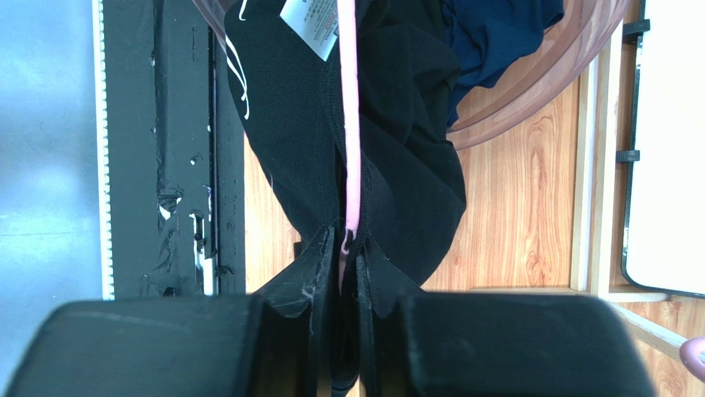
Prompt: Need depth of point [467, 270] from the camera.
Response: Its depth is about 44.5 centimeters.

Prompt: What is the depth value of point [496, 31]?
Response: Roughly 36.2 centimeters from the viewpoint.

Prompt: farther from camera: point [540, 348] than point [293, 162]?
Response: Nope.

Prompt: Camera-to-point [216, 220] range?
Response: Roughly 43.6 centimeters from the viewpoint.

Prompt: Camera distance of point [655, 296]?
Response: Estimated at 43.3 centimeters.

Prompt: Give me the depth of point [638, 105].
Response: Around 41.1 centimeters.

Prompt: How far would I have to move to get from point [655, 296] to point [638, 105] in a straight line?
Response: Estimated: 23.4 centimeters.

